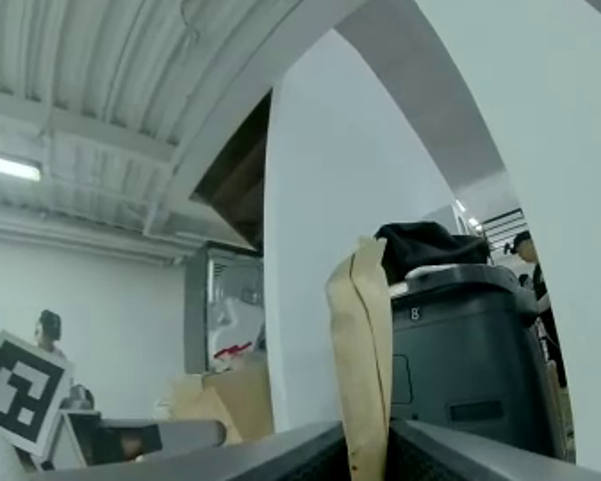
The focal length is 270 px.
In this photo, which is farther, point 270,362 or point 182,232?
point 182,232

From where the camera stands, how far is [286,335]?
0.860m

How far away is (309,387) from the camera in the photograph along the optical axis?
2.695 feet

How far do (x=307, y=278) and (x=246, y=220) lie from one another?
5.766ft

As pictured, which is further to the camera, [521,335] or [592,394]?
[521,335]

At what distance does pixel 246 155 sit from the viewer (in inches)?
81.58

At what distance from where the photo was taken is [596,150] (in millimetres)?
144

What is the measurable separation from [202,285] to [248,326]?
0.385 metres

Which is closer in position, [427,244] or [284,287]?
[427,244]

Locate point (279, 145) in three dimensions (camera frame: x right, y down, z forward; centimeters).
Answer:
(-10.2, -41.7, 120.1)

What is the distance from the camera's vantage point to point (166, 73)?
5.380ft

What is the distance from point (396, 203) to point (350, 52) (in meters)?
1.667

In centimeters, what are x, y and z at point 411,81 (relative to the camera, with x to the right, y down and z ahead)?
(172.2, -281.7, 410.9)

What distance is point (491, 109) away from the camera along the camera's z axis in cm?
24.4

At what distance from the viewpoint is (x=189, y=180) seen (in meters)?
2.211

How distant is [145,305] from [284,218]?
9.069ft

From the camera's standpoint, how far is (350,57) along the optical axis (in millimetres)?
2294
